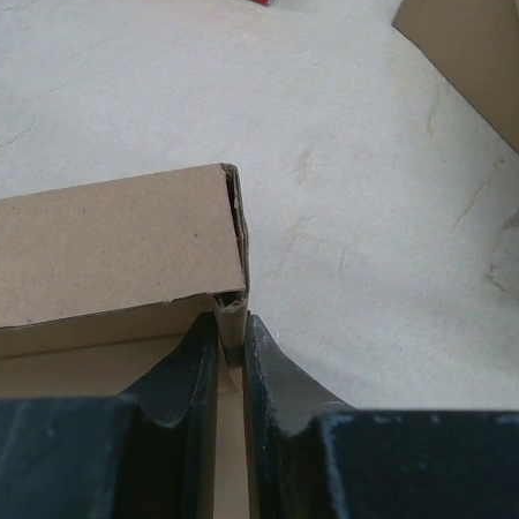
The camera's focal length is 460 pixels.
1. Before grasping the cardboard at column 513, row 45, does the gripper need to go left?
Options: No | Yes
No
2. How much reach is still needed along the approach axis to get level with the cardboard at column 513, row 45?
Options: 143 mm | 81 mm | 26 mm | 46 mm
143 mm
